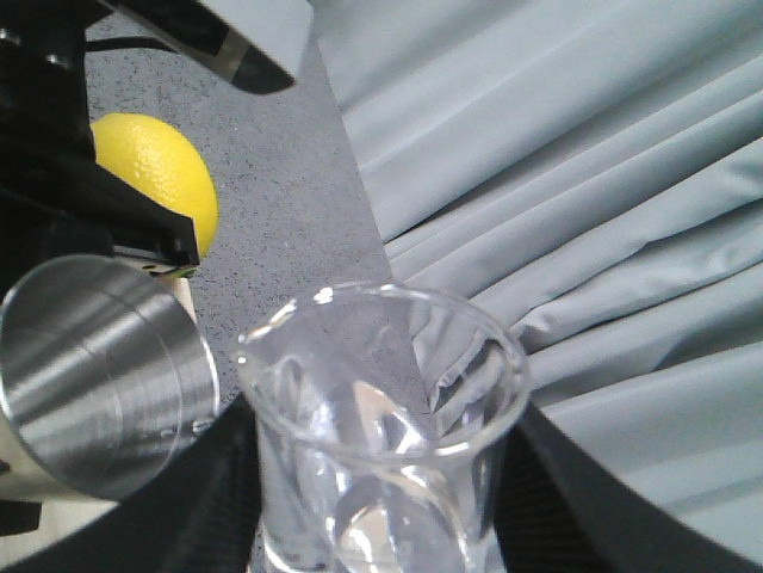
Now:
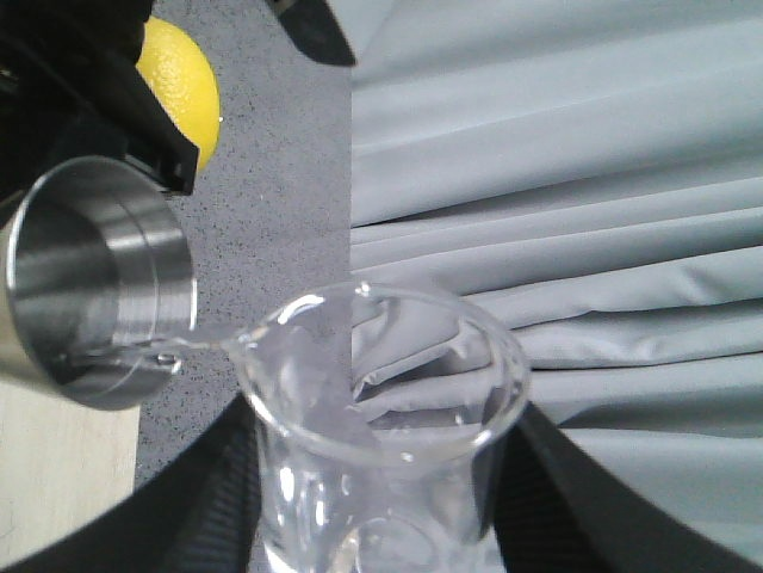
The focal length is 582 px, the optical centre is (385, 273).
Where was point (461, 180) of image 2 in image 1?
[474, 161]
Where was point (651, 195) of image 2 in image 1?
[668, 106]
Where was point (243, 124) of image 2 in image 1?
[247, 183]
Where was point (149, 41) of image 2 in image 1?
[121, 136]
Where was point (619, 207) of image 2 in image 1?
[640, 129]
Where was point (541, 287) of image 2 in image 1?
[589, 236]
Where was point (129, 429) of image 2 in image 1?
hidden
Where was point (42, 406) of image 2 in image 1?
hidden
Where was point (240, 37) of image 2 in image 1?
[217, 104]
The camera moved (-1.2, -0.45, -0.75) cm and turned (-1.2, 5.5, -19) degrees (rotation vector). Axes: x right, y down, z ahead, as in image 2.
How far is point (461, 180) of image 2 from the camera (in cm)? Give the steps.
Match in image 1: (474, 161)
Lens distortion: small
Corrected for the turn = (474, 161) rotated by (1.2, -5.5, 19) degrees = (452, 176)
Shift in x = 452 - 461 = -9 px, too small to triangulate
Depth ≈ 65.6 cm
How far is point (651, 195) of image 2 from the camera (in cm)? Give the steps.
Match in image 1: (668, 106)
Lens distortion: small
Corrected for the turn = (668, 106) rotated by (1.2, -5.5, 19) degrees = (642, 189)
Shift in x = 642 - 651 = -9 px, too small to triangulate
Depth ≈ 57.6 cm
